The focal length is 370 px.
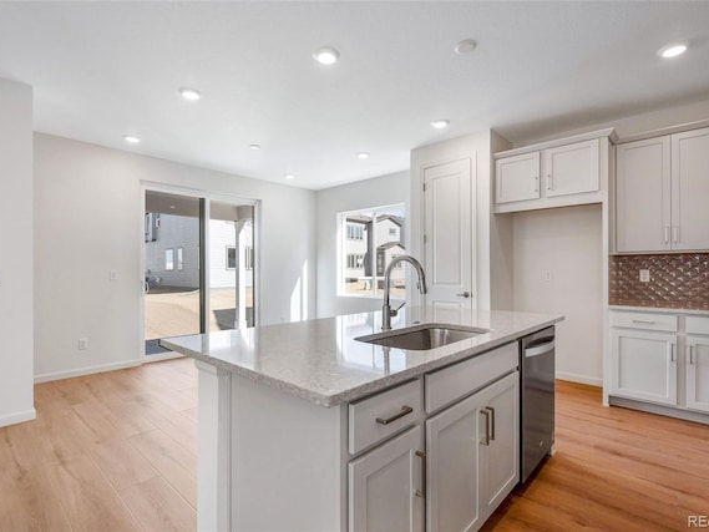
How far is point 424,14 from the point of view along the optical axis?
6.52ft

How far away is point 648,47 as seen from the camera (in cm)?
223

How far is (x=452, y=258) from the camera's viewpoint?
3878 mm

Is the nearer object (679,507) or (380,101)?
(679,507)

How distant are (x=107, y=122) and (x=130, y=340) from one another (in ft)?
7.97

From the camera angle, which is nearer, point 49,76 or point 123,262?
point 49,76

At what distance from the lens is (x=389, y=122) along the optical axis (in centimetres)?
349

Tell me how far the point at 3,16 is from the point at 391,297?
4.55 meters

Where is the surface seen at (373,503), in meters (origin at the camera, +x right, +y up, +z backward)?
(0.06, -0.68, -1.05)

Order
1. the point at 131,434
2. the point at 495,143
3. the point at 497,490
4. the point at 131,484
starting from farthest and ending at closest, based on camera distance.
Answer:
the point at 495,143 > the point at 131,434 > the point at 131,484 > the point at 497,490

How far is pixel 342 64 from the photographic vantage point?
2.50 metres

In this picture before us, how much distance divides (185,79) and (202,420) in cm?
245

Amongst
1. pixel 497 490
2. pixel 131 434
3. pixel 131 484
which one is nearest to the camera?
pixel 497 490

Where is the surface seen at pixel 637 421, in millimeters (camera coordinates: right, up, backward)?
(2158, -1186, -2738)

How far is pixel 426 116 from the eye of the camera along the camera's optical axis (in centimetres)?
332

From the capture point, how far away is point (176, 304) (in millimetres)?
5062

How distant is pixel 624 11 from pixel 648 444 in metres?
2.63

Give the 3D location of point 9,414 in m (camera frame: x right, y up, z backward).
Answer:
(-2.53, -1.09, -2.84)

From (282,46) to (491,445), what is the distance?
249cm

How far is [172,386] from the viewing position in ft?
12.2

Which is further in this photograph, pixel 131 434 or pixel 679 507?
pixel 131 434

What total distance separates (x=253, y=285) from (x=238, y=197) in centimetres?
136

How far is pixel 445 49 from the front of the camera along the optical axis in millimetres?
2297
